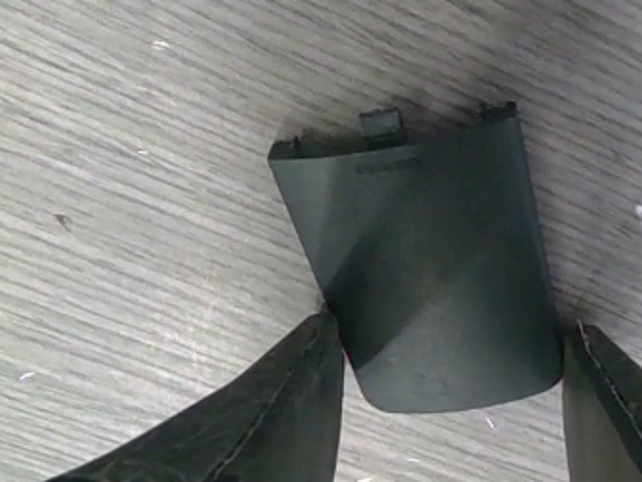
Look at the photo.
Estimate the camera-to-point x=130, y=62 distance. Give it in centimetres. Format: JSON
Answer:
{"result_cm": 12.8}
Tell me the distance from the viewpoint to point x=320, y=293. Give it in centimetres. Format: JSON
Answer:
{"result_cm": 14.9}
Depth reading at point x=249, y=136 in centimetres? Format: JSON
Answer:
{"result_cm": 13.2}
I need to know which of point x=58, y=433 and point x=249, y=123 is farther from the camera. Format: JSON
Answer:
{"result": "point x=58, y=433"}
